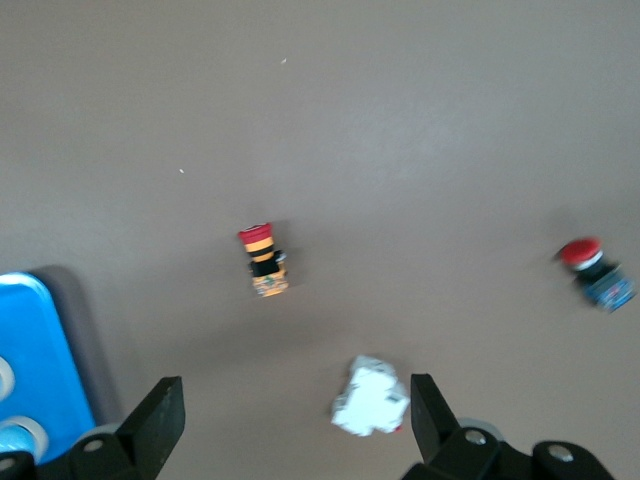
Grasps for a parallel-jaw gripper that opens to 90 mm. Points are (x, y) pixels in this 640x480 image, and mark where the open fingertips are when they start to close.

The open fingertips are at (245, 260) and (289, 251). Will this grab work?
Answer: Yes

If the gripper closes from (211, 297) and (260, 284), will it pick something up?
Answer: No

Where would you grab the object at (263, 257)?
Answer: [[242, 264], [293, 251]]

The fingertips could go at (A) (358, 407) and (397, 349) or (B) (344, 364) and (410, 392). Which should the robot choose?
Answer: B

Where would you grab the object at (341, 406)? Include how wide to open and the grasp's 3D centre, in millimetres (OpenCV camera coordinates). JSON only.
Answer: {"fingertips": [[337, 381], [402, 416]], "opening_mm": 89, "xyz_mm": [58, 187, 458]}

